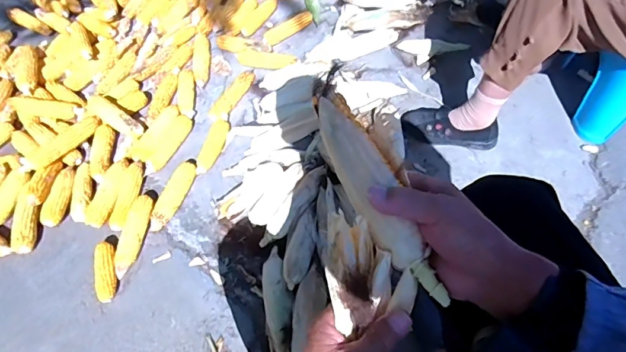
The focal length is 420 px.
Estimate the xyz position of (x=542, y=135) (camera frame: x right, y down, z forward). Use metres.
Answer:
(0.656, -0.116, 1.206)

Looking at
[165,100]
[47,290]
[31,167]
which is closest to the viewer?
[47,290]

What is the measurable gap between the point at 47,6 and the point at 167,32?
0.524 metres

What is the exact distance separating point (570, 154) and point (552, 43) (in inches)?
17.11

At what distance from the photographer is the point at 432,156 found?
1.125m

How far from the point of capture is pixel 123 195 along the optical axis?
1.068 meters

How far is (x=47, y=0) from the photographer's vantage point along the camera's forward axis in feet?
5.316

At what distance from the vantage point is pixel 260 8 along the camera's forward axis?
1.497 meters

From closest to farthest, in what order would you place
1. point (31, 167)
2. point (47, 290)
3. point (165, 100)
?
point (47, 290), point (31, 167), point (165, 100)

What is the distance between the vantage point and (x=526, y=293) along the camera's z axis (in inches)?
13.01

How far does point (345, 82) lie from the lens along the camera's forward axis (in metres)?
1.235

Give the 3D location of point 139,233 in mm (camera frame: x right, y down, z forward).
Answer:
(-421, 140, 1023)

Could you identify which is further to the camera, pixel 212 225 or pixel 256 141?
pixel 256 141

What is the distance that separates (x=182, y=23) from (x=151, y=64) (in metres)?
0.233

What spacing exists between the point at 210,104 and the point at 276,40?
318mm

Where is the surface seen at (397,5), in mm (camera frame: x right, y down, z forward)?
(293, -592, 1462)

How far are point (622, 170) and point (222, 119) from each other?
1.083 metres

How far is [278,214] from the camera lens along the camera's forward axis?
100.9 cm

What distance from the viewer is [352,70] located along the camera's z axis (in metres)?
1.332

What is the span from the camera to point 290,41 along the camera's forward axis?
142.7cm

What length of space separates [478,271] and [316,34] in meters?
1.264

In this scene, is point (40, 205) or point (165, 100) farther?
point (165, 100)

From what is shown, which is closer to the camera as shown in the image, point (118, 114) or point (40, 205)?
point (40, 205)
